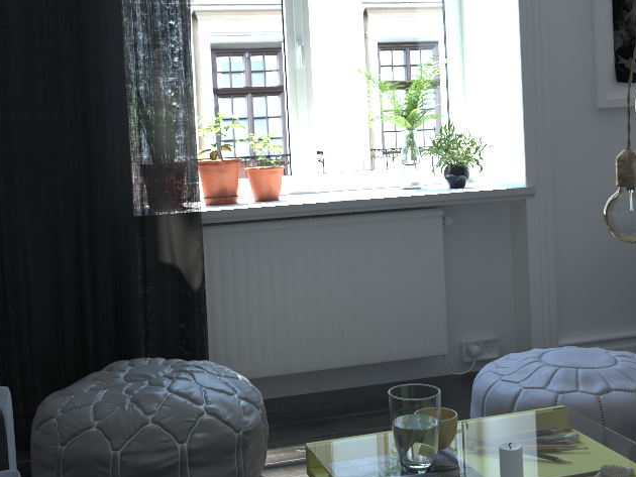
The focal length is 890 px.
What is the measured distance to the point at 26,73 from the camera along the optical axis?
115 inches

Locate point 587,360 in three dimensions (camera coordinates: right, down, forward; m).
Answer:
(0.73, 0.33, 2.47)

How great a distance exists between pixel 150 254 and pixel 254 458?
0.92 meters

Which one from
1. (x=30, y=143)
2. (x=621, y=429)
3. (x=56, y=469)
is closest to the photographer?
(x=621, y=429)

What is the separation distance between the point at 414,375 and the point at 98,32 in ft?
6.09

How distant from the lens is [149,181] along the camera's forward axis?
3096 mm

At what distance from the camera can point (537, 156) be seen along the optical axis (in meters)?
3.62

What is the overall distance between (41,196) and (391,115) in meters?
1.53

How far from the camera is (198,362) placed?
8.80 ft

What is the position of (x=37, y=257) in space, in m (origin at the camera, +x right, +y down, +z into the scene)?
(-0.94, 0.06, 2.99)

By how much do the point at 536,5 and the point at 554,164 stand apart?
66 cm

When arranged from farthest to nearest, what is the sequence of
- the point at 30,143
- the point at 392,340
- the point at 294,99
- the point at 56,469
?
the point at 294,99
the point at 392,340
the point at 30,143
the point at 56,469

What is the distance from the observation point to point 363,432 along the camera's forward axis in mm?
3115

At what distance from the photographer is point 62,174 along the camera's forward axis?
299 cm

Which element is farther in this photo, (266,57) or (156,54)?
(266,57)

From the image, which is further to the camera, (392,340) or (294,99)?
(294,99)

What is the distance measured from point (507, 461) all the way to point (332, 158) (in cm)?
268

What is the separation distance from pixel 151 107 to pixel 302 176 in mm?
959

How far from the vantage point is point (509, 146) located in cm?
371

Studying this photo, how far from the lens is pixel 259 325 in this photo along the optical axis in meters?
3.41

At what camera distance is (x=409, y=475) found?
9780 mm

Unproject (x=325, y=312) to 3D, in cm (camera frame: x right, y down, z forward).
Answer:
(3, 28, 348)

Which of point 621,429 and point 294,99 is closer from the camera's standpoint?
point 621,429
